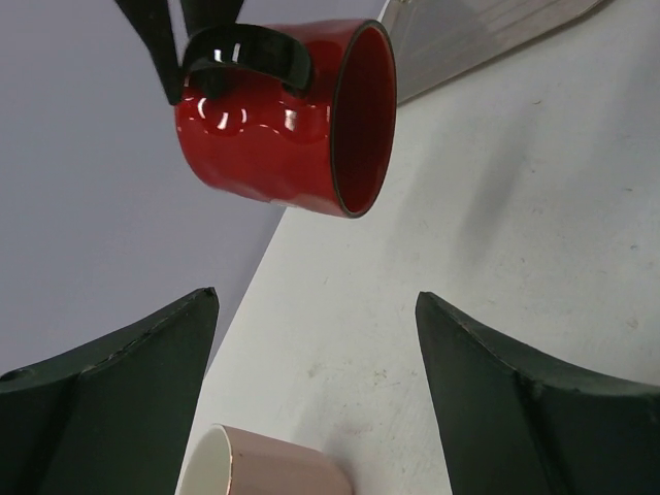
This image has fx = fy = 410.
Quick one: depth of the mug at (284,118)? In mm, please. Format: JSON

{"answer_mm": 162}

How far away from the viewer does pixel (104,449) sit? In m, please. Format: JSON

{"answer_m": 0.08}

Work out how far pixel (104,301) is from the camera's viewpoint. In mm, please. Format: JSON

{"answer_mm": 562}

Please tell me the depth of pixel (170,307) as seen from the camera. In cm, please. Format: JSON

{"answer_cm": 12}

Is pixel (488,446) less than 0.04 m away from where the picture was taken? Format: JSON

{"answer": false}

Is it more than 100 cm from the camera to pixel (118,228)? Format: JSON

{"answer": false}

